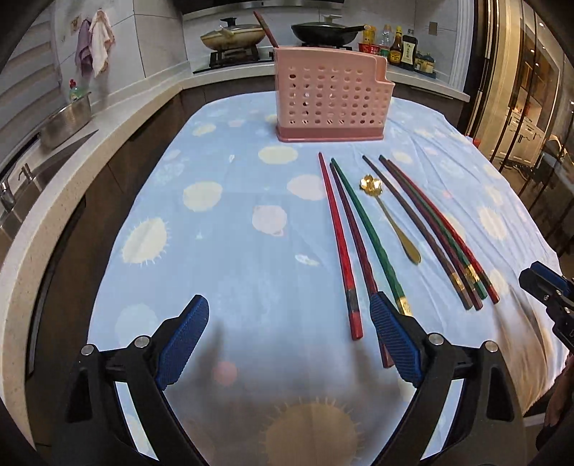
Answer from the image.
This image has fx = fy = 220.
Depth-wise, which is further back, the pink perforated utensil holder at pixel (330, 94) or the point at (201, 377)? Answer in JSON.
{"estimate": "pink perforated utensil holder at pixel (330, 94)"}
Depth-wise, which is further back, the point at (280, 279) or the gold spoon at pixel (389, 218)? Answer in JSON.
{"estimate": "gold spoon at pixel (389, 218)"}
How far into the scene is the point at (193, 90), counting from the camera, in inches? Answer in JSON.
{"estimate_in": 25.1}
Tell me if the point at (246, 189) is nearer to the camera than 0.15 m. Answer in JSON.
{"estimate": false}
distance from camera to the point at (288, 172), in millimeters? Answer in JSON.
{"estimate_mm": 262}
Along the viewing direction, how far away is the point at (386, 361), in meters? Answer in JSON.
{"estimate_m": 0.125}
